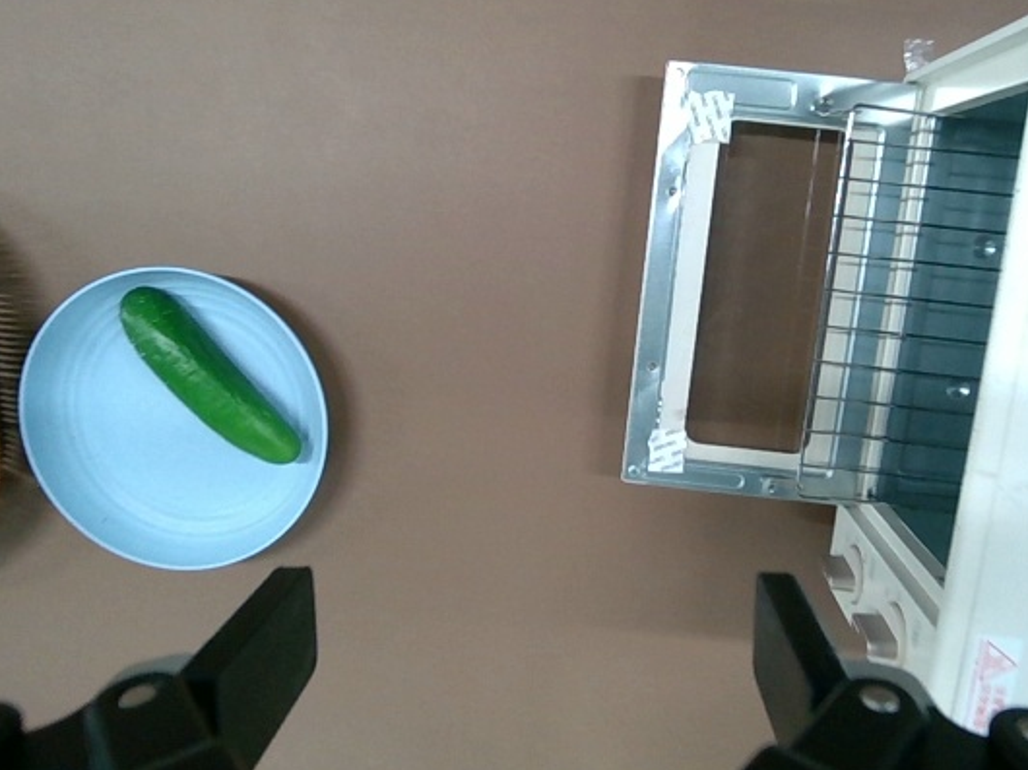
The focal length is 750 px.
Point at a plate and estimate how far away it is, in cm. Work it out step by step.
Position in the image: (128, 464)
Edge pixels: (20, 418), (326, 418)
Span in the image = 326 - 20 = 306 px
Real span ≈ 22.5 cm
Depth = focal length · real span / span in the image = 750 · 22.5 / 306 = 55.1 cm
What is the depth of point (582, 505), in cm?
57.1
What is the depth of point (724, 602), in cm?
58.0
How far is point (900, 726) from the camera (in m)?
0.09
